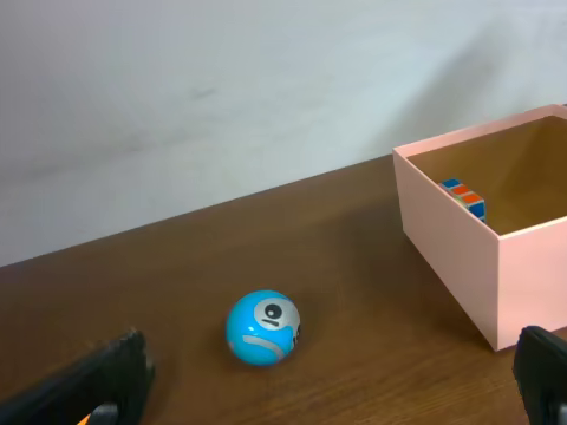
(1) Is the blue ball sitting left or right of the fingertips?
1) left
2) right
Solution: 1
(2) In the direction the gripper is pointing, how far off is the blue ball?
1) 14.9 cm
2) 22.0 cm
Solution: 1
